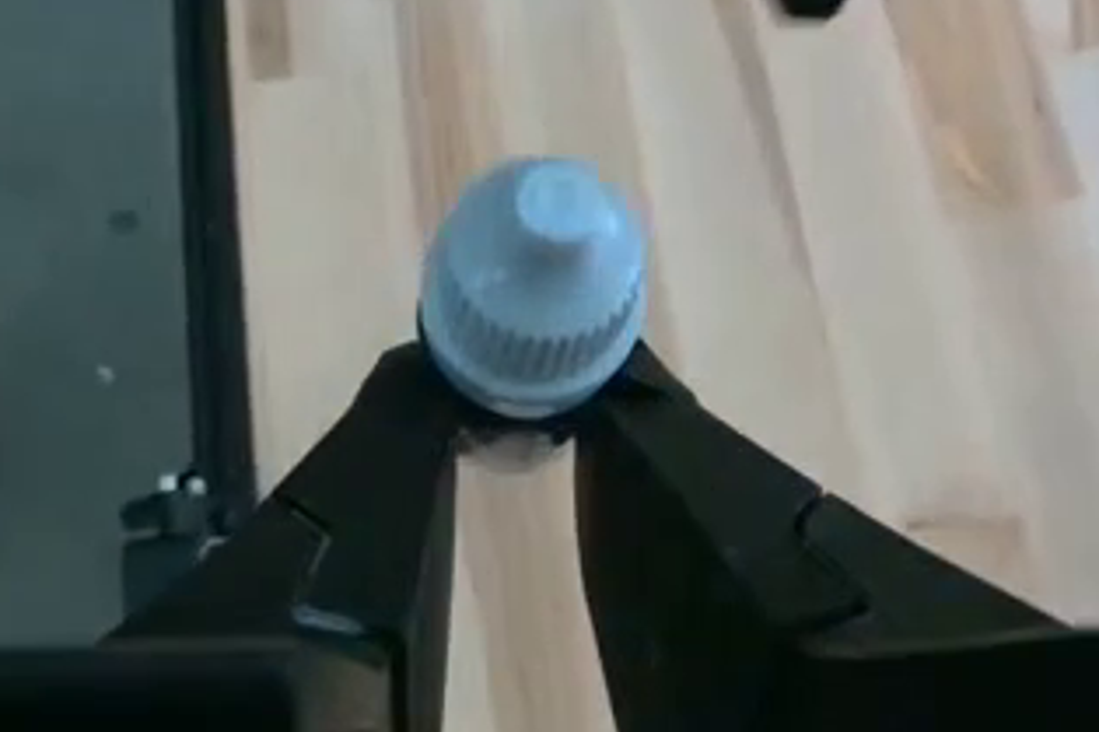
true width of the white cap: 17 mm.
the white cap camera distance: 80 mm.
